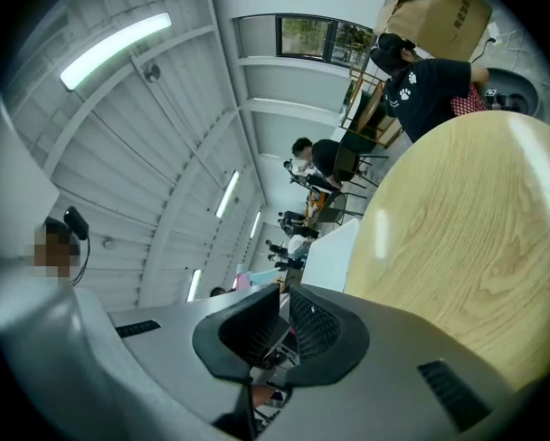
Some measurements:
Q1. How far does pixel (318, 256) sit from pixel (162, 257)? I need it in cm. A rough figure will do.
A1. 239

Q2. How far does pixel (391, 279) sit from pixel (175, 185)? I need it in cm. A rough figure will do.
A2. 248

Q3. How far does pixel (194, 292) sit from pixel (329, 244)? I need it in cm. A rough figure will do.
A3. 273

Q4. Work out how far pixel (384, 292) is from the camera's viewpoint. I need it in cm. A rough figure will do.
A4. 23

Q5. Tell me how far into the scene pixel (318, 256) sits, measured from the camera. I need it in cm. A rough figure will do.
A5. 148

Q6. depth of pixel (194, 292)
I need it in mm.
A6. 2384

